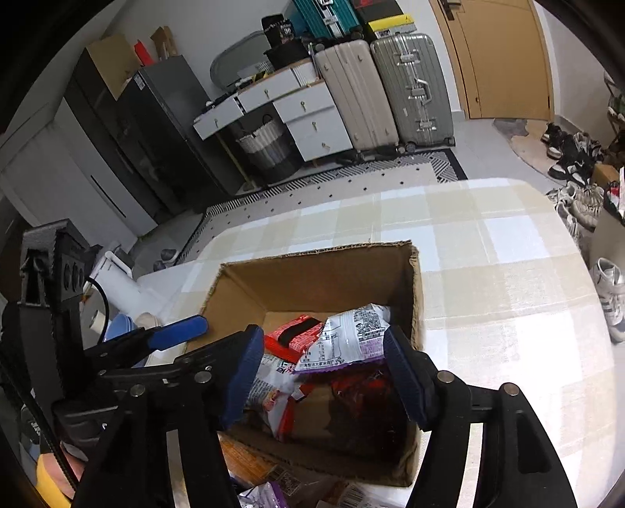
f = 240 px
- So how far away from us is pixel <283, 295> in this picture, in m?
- 0.265 m.
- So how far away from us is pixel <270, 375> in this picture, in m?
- 0.195 m.
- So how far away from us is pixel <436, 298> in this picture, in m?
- 0.241 m.
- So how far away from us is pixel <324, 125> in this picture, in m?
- 1.322 m.
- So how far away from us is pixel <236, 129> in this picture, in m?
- 1.629 m.
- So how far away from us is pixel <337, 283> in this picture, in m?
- 0.226 m.
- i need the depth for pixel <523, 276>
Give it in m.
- 0.204 m.
